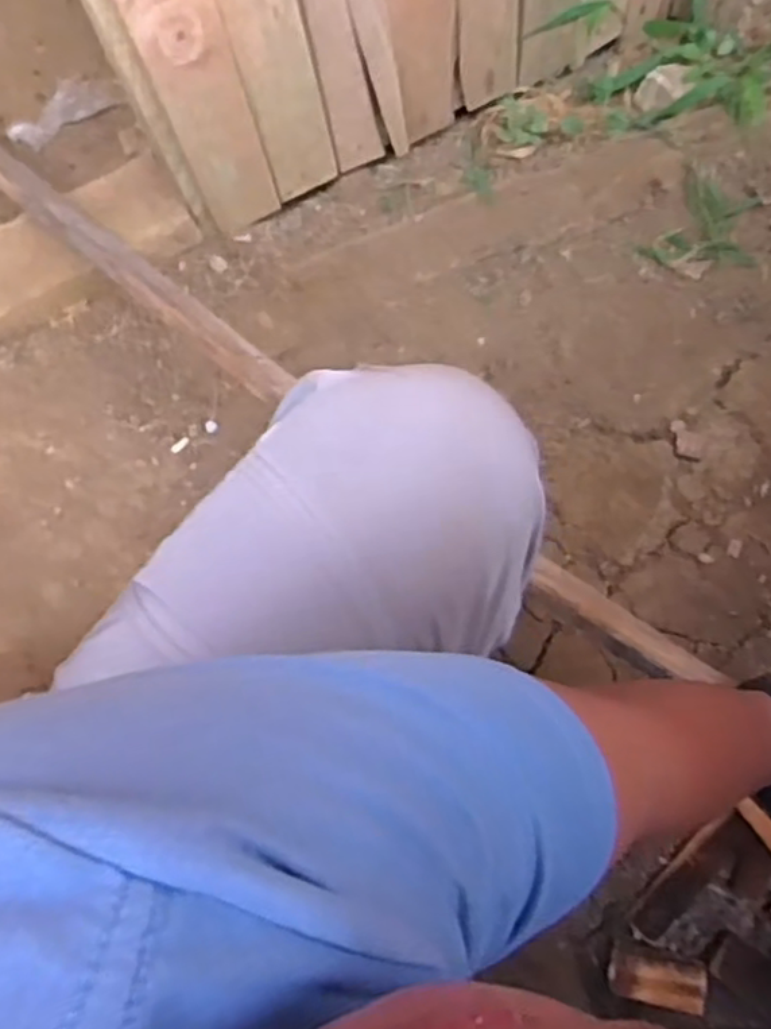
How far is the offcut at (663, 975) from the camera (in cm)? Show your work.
Opposite edges: (607, 967), (707, 991)
Real span ≈ 9.3 cm
Span in the image = √((707 − 607)² + (991 − 967)²) = 103 px
Focal length ≈ 850 px
Distance from the camera = focal length × real span ÷ span in the image = 850 × 9.3 ÷ 103 = 76.7 cm
